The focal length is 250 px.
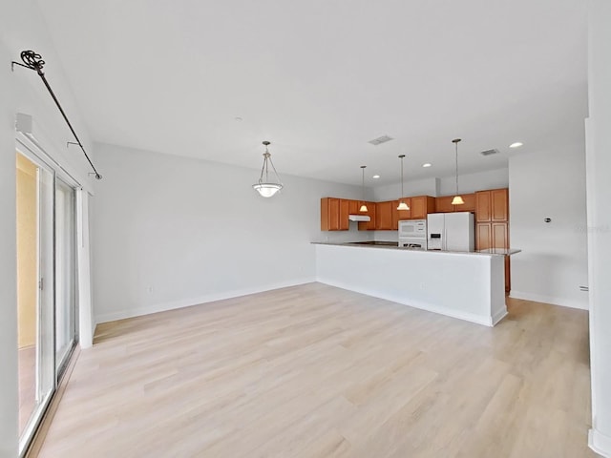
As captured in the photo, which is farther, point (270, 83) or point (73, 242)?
point (73, 242)

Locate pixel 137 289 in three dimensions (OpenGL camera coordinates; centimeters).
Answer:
(-278, -101, -412)

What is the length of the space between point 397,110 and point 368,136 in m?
0.86

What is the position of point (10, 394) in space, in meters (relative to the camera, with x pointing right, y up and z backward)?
(-1.40, -0.79, -1.18)

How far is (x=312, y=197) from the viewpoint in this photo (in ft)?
21.8

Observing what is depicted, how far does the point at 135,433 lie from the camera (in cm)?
174

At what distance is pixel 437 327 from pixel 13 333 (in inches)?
161

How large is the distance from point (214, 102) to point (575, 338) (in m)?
5.14

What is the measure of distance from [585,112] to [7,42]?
5034mm

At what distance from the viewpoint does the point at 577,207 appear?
414cm

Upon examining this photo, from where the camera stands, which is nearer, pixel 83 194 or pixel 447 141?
pixel 83 194

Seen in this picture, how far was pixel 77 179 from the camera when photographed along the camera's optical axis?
2.54 m

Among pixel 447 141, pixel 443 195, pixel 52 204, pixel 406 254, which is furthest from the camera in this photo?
pixel 443 195

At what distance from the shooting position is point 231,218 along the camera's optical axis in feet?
17.0

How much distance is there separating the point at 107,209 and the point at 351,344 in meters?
4.14

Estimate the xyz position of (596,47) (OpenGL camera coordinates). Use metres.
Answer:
(1.78, 1.11, -1.52)

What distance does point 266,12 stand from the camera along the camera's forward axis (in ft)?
5.10

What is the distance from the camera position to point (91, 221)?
3445 mm

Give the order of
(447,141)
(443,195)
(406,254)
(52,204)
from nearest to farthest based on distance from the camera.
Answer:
1. (52,204)
2. (447,141)
3. (406,254)
4. (443,195)

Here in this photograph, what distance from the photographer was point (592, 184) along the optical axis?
5.29 ft

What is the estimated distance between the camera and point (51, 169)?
202 cm

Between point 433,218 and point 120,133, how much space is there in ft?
21.0

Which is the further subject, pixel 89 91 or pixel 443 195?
pixel 443 195
